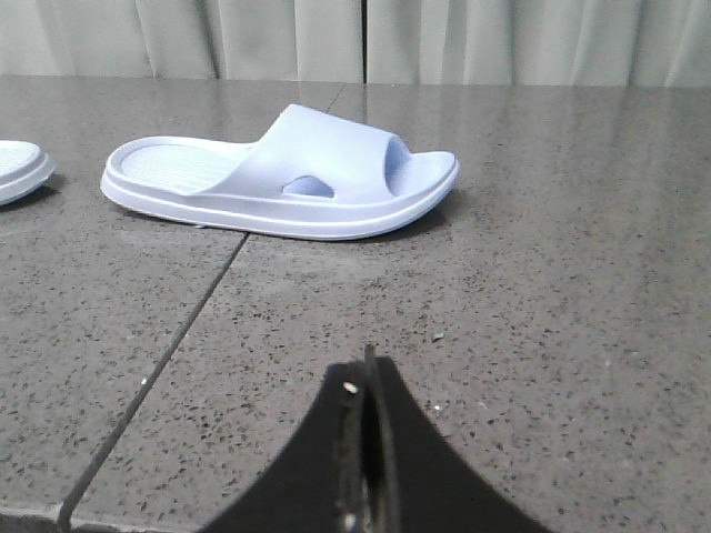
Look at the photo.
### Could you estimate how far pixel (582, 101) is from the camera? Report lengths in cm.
61.6 cm

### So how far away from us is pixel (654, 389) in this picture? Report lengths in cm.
21.9 cm

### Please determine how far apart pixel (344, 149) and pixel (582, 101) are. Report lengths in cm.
39.2 cm

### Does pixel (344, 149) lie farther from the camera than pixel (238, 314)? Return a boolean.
true

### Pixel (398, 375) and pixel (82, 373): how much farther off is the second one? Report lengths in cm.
12.8 cm

